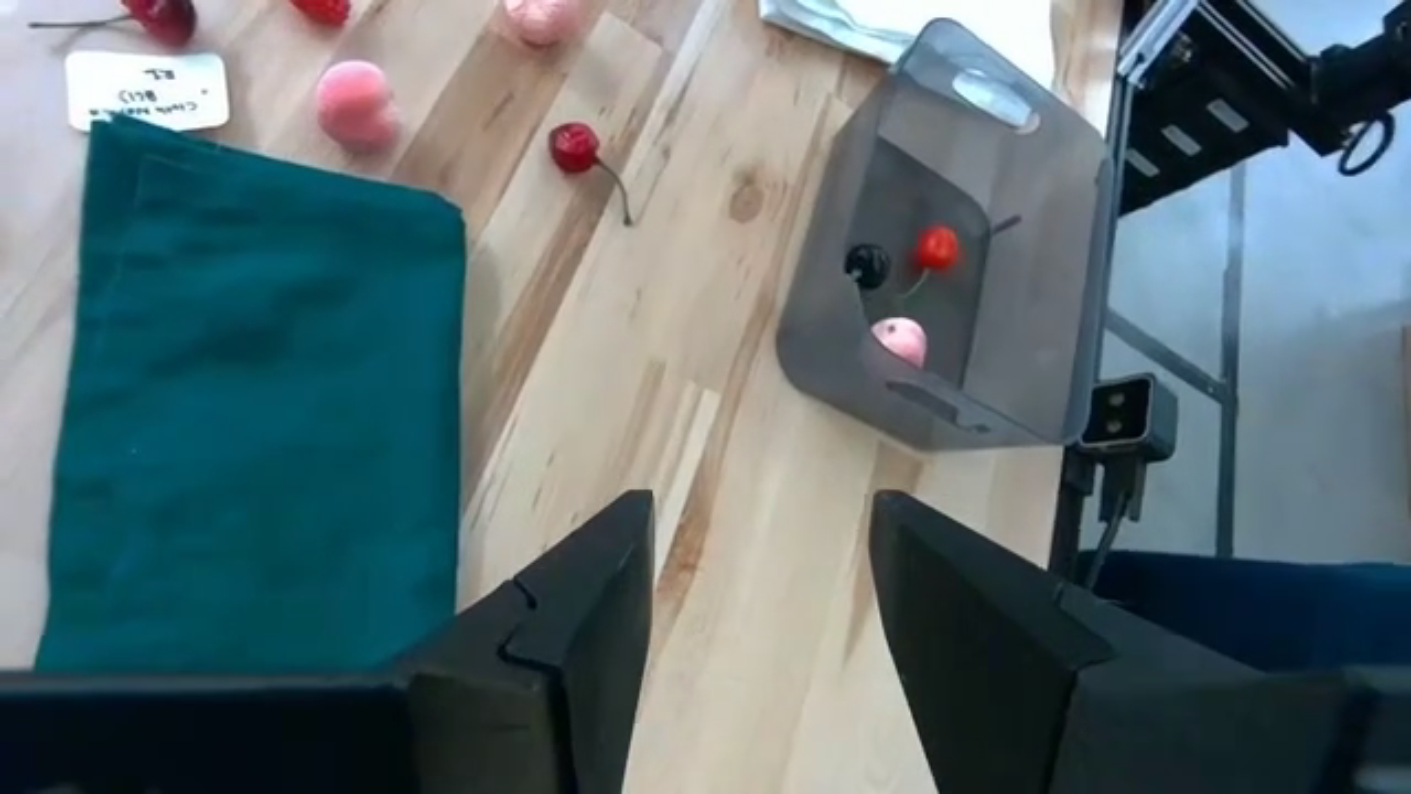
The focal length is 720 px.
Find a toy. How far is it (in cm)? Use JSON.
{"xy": [360, 120], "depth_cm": 28.5}
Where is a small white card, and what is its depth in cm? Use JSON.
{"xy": [164, 89], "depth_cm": 27.4}
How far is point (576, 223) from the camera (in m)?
0.340
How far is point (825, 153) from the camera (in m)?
0.420
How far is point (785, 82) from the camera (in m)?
0.418
